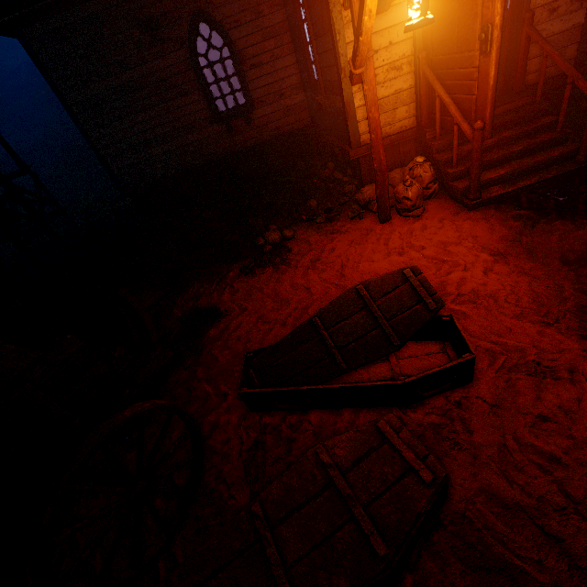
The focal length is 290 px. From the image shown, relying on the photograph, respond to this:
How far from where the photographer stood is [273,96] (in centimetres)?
798

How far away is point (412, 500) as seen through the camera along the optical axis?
1649 millimetres

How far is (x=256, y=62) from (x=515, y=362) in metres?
8.69

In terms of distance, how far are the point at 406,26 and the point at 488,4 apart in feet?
5.60

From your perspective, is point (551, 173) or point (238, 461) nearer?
point (238, 461)

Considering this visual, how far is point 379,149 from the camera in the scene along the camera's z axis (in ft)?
13.8

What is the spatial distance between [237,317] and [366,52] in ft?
11.8

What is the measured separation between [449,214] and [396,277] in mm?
2532

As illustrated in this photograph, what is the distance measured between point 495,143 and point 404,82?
5.78 feet

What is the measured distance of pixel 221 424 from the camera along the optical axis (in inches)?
111

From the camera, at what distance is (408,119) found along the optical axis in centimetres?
512

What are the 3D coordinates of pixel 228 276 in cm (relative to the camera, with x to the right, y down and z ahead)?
(-110, -29, 501)

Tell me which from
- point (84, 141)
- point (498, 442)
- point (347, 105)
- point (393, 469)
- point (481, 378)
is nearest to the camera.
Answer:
point (393, 469)

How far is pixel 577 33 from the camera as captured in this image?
4.72 meters

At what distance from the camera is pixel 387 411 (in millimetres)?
2471

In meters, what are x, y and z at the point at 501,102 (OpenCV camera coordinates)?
(3.39, -3.12, 4.79)

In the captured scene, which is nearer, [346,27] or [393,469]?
[393,469]

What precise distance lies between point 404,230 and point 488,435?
10.3 ft

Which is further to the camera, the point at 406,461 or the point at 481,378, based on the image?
the point at 481,378

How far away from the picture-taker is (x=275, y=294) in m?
4.26

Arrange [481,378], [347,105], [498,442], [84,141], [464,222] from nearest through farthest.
1. [498,442]
2. [481,378]
3. [464,222]
4. [347,105]
5. [84,141]

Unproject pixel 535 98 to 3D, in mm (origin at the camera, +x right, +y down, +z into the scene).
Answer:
(3924, -3165, 4766)

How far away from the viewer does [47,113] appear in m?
30.8
